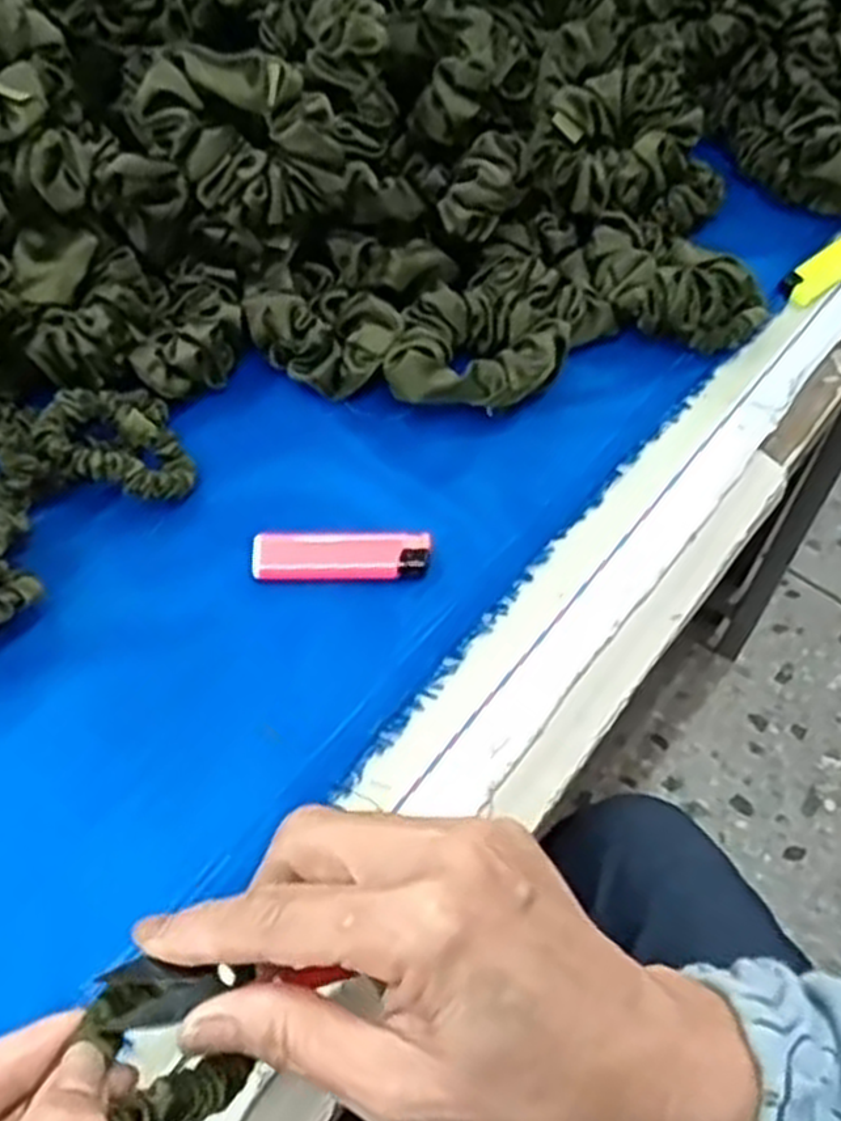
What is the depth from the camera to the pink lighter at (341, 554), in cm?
48.2
